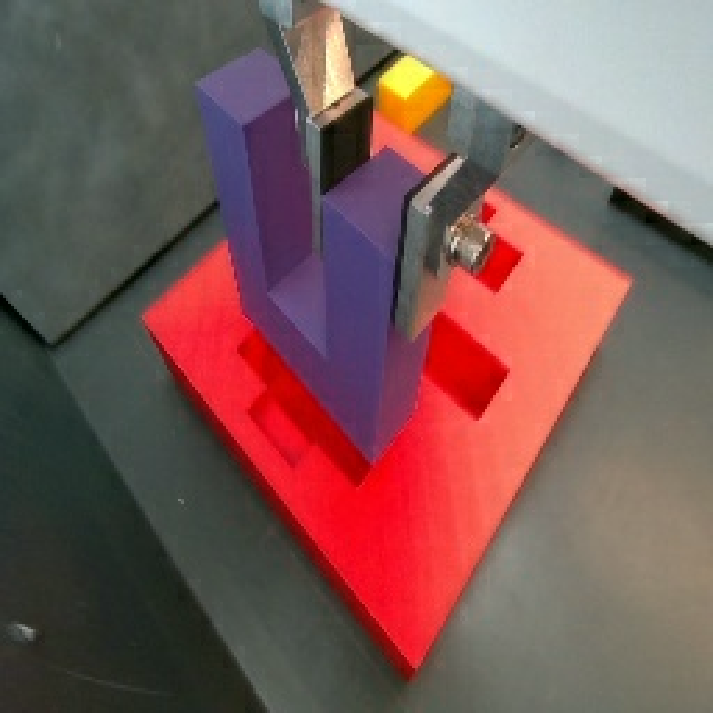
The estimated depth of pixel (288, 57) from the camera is 12 cm.
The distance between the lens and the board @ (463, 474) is 23 cm.
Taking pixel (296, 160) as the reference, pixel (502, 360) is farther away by 8 cm.
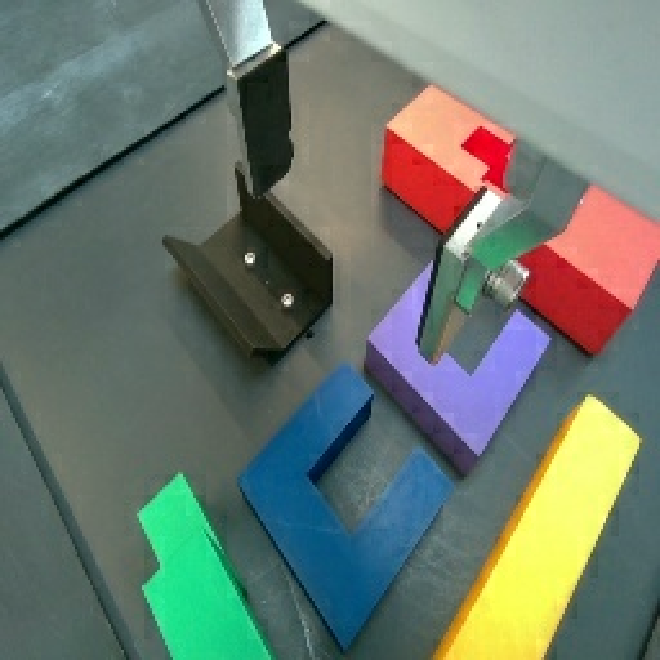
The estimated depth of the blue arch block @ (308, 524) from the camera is 24 cm.
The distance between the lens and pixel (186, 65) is 46 cm.
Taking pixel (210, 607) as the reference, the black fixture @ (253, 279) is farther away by 19 cm.
